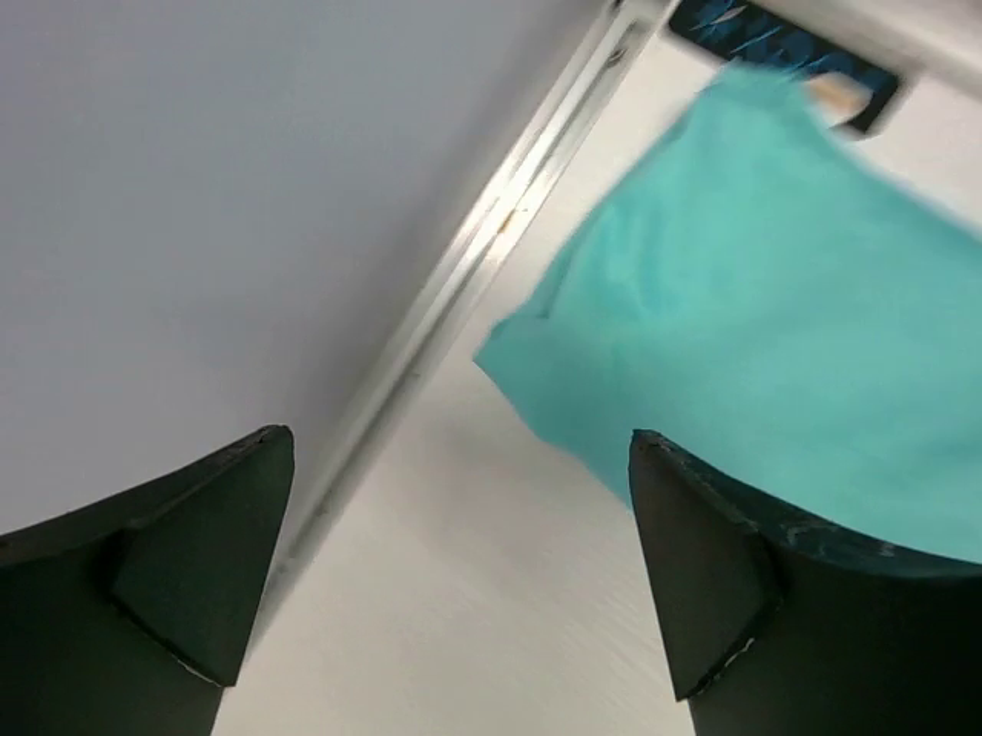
Check whether the end effector's approach axis comes within 5cm of the metal rail seen at (461, 292). Answer yes or no. No.
how far ahead along the gripper direction is the metal rail seen at (461, 292) Around 16.0cm forward.
